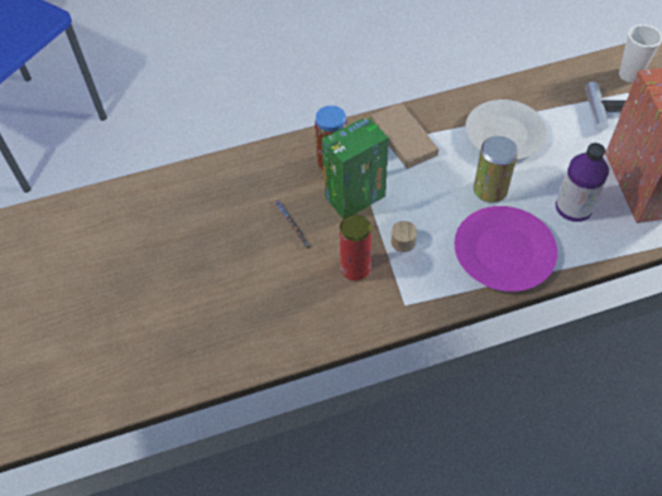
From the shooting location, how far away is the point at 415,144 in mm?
1518

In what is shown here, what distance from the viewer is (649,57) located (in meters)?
1.563

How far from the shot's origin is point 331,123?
1406 millimetres

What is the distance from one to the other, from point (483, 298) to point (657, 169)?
36.4 centimetres

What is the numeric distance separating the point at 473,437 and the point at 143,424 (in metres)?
0.535

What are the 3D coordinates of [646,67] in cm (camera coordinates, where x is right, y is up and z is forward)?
(64.4, 36.9, 159.5)

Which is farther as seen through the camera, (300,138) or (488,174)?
(300,138)

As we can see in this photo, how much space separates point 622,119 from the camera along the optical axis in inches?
56.13

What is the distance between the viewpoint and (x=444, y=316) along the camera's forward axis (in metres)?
1.337

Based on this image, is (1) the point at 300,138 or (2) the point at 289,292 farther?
(1) the point at 300,138

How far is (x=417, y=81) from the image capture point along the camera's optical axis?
2.857 metres

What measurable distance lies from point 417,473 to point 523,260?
466mm

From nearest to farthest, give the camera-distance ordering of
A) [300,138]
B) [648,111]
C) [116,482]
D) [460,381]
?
[116,482] → [460,381] → [648,111] → [300,138]

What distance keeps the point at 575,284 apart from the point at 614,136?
0.310 meters

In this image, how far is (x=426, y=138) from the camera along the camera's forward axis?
1.526m

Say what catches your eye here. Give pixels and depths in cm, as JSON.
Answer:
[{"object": "cylinder", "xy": [403, 236], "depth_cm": 138.6}]

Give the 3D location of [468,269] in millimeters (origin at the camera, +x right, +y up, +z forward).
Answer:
(239, -37, 1370)

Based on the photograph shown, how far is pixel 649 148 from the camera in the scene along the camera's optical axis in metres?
1.337
